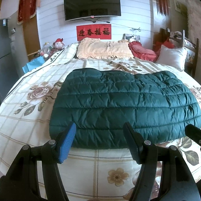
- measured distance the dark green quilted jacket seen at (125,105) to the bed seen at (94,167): 15.3cm
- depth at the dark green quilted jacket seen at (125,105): 19.5cm
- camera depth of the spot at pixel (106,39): 115.9cm
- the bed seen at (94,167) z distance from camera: 17.2cm
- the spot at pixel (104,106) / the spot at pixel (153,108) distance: 10.9cm
